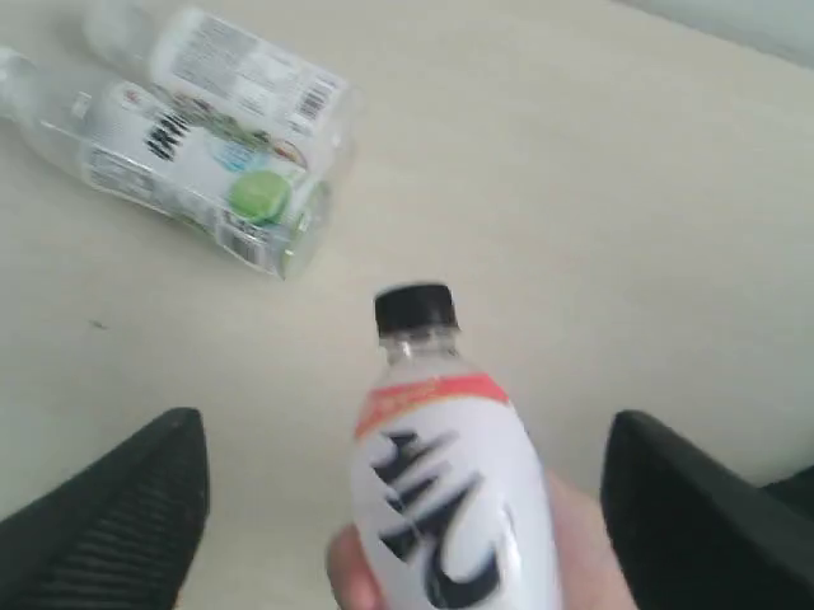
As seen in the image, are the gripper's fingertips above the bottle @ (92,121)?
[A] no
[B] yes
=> [A] no
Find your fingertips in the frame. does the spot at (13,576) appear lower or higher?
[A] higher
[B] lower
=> [B] lower
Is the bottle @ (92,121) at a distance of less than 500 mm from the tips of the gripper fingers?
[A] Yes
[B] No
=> [A] Yes
